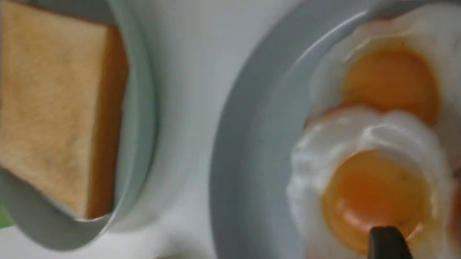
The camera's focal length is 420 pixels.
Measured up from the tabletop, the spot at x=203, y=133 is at 0.00 meters.
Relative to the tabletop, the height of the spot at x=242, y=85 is 0.02 meters.
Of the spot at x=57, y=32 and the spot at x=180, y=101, the spot at x=57, y=32 is higher.
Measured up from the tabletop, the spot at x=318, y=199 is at 0.02 meters.
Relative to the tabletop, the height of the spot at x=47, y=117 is 0.02 meters.
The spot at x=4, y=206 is 0.02 meters above the tabletop.
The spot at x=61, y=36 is 0.02 meters above the tabletop.
